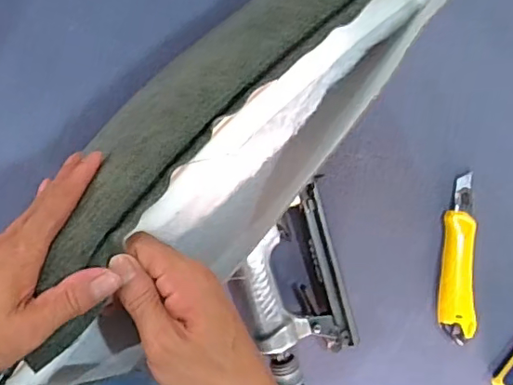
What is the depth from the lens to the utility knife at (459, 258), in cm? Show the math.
Edge pixels: (456, 177), (457, 344)
Real size parallel to the image plane ≈ 17.5 cm
Size in the image = √((457 − 456)² + (344 − 177)²) = 167 px
Focal length ≈ 540 px
Distance from the camera = focal length × real size ÷ size in the image = 540 × 17.5 ÷ 167 = 56.6 cm
